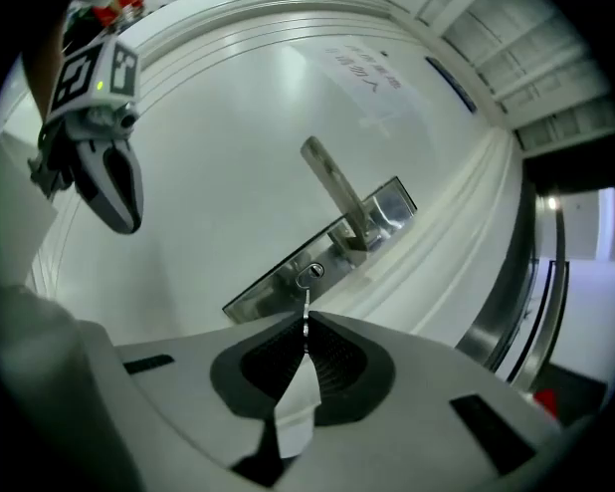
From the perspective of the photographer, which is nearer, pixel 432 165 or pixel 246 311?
pixel 246 311

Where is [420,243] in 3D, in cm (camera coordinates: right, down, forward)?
(17.1, -0.3, 19.7)

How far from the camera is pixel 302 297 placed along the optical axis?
0.639 feet

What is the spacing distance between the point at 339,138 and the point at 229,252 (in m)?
0.239

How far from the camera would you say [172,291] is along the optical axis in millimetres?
182

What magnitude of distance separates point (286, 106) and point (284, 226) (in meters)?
0.204

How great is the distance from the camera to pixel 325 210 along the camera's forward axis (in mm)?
206

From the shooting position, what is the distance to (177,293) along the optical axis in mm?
183

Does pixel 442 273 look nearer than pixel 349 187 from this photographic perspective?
No

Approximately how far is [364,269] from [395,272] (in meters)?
0.044

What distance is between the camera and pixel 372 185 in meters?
0.213

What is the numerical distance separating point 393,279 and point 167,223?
0.339 meters

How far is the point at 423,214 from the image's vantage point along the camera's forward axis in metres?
0.220

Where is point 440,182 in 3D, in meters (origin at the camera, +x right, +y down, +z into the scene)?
(0.268, -0.125, 0.230)

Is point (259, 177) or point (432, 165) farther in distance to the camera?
point (432, 165)

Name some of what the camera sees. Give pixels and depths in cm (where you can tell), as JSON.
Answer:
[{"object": "keyhole", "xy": [308, 275], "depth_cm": 19.5}, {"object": "small metal key", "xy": [307, 302]}]

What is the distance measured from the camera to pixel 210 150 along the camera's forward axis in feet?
0.594

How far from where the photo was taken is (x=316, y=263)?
196 mm
